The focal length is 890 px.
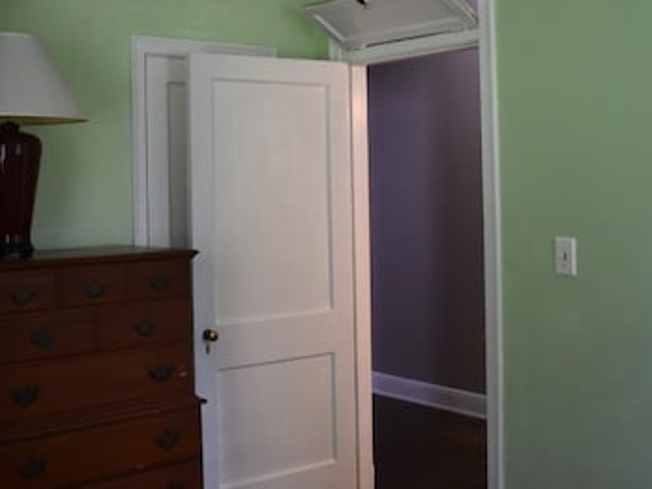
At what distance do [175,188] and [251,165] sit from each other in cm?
34

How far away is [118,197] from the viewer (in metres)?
3.46

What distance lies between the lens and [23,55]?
9.15 ft

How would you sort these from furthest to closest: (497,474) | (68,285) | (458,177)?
(458,177)
(497,474)
(68,285)

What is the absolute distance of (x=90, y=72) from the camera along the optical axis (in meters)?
3.37

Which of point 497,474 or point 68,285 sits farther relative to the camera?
point 497,474

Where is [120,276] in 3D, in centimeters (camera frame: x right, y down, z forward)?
(-67, 10, 291)

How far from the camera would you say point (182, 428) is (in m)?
3.03

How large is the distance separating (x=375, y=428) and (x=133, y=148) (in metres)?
2.39

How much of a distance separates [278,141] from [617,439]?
1.69 m

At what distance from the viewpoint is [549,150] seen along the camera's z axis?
10.1 feet

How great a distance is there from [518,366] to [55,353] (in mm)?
1605

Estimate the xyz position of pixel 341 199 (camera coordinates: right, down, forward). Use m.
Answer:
(0.07, -0.19, 3.80)

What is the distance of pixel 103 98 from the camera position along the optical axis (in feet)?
11.2

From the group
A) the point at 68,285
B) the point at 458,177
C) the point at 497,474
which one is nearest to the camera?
the point at 68,285

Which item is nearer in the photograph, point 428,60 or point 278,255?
point 278,255

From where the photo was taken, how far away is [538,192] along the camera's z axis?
313 cm

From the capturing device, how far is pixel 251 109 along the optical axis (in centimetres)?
354

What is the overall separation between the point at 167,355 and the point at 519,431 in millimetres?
1290

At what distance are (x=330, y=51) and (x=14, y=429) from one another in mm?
2137

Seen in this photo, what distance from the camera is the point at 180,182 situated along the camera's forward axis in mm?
3642

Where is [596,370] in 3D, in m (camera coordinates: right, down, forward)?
(0.90, 0.42, 3.01)

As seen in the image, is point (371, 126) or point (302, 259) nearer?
point (302, 259)
